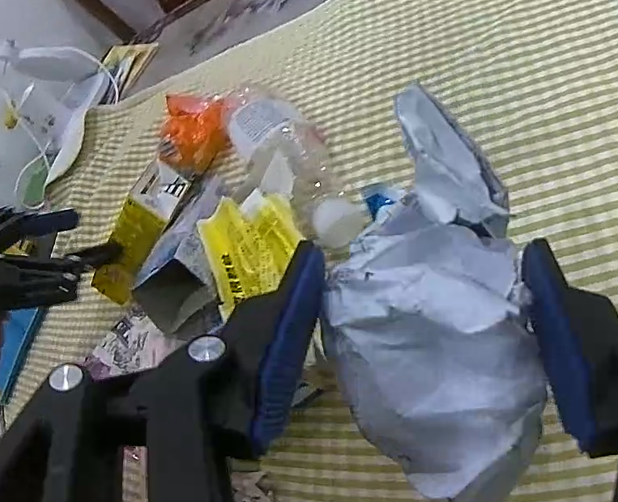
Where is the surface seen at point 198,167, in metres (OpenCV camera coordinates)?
(-0.107, -0.075, 0.467)

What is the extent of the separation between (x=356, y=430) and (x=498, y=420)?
19.9 cm

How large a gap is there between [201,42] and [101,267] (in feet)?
1.29

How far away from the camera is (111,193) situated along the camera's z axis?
22.59 inches

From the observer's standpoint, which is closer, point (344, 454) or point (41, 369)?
point (344, 454)

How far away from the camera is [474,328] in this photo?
0.314ft

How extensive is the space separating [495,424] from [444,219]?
49 millimetres

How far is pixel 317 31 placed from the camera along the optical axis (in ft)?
1.57

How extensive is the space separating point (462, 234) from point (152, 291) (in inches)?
9.21

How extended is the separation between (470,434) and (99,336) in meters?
0.45

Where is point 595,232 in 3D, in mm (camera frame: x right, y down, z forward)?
(151, -4, 236)

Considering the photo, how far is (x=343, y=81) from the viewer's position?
417 mm

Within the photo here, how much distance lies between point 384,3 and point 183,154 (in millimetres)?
239

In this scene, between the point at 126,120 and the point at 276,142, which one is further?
the point at 126,120

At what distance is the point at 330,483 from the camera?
0.27 metres

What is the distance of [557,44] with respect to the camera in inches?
11.70

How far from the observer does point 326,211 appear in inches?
12.81

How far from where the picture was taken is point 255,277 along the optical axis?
0.29 meters

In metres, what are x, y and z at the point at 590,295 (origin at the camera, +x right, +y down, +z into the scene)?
(0.055, 0.012, 0.089)

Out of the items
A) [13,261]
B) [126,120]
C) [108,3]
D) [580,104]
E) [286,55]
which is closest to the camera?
[580,104]

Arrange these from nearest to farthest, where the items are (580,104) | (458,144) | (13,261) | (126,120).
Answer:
1. (458,144)
2. (580,104)
3. (13,261)
4. (126,120)

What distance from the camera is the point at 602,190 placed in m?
0.24

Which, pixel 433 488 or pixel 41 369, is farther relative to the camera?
pixel 41 369
